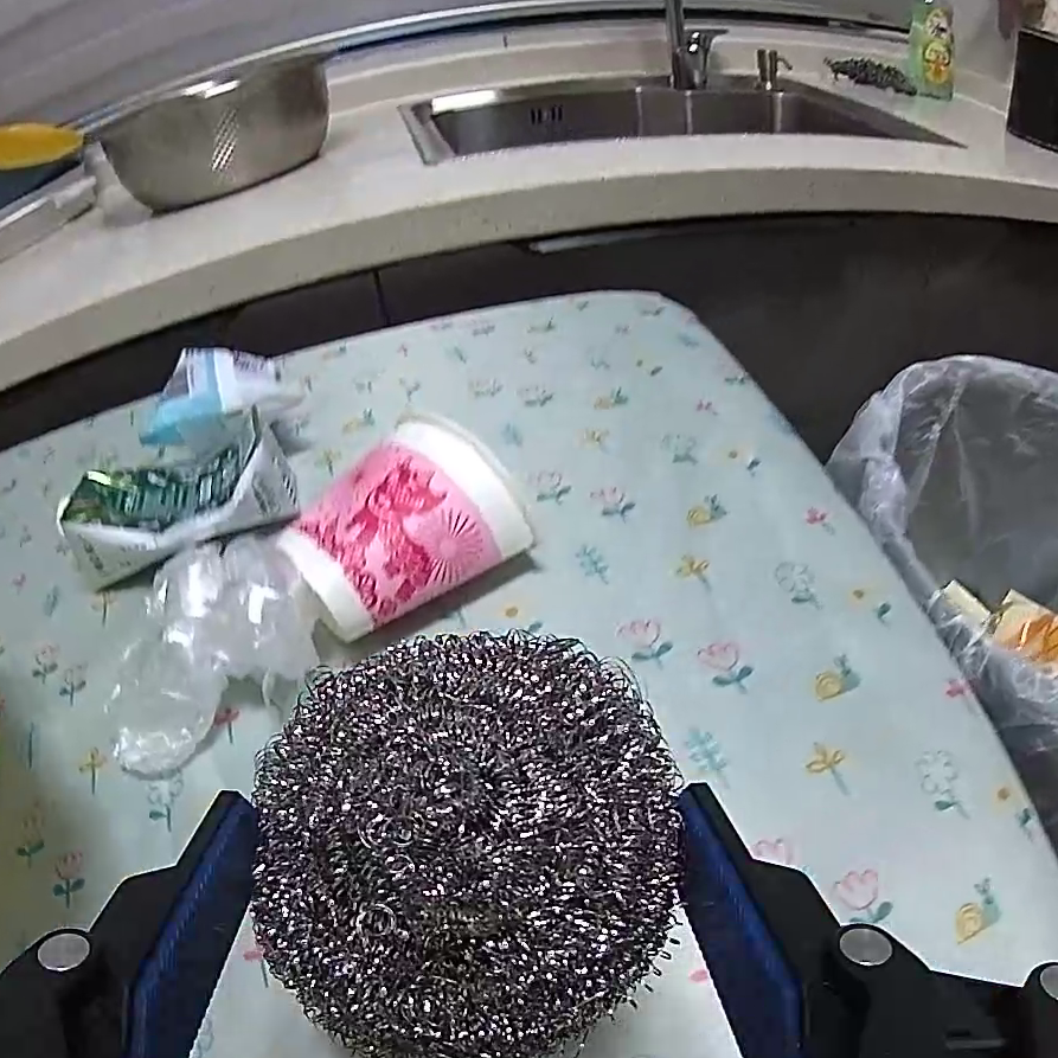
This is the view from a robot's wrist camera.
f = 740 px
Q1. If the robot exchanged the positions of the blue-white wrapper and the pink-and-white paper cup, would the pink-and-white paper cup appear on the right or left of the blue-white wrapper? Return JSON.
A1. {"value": "left"}

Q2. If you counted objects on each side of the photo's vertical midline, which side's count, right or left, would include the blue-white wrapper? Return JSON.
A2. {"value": "left"}

